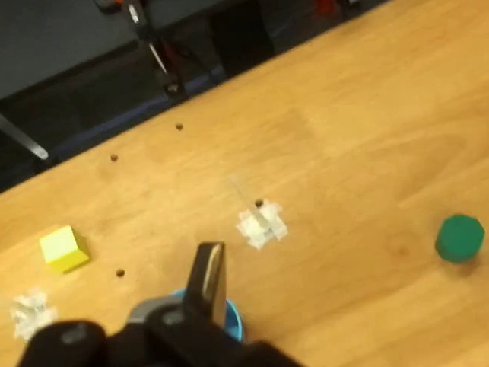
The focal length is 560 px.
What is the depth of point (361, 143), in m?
0.58
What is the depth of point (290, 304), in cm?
53.8
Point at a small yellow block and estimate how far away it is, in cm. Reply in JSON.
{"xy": [64, 248], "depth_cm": 55.6}
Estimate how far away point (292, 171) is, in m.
0.58
